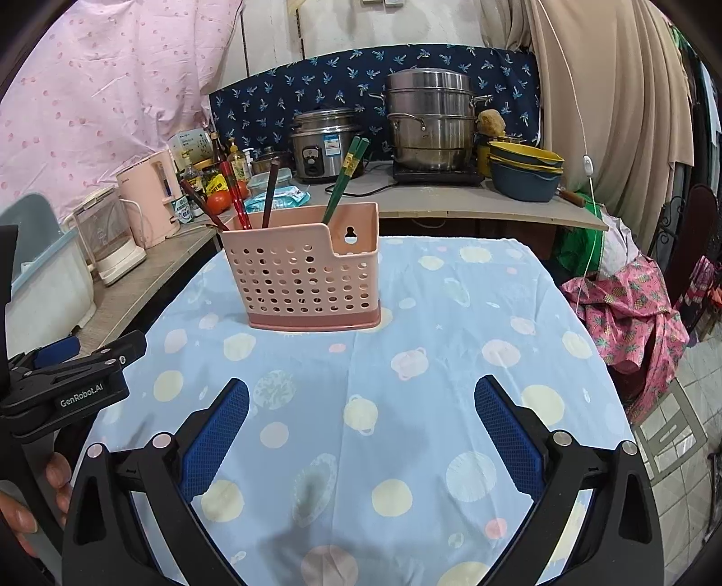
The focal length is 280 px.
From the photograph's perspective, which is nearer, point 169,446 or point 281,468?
point 169,446

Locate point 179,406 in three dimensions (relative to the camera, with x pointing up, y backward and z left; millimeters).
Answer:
(-124, -265, 219)

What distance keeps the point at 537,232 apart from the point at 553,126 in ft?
1.719

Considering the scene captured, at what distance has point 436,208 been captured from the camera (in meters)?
0.613

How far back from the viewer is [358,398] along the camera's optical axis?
27.0 centimetres

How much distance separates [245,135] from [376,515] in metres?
1.393

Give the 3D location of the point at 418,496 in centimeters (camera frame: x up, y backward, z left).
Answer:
(-16.0, -18.7, -4.5)

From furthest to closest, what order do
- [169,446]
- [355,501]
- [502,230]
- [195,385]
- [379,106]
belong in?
1. [379,106]
2. [502,230]
3. [195,385]
4. [355,501]
5. [169,446]

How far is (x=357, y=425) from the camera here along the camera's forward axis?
246mm

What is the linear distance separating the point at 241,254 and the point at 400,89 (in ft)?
2.204

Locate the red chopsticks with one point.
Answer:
[235,194]

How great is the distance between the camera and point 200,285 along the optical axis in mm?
462

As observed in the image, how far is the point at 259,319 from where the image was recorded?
0.361 meters

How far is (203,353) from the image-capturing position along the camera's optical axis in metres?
0.328

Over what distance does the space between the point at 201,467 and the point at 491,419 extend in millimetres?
102

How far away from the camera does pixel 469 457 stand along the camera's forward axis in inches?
8.18

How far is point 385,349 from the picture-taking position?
0.319 meters

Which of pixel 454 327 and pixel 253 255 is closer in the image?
pixel 253 255
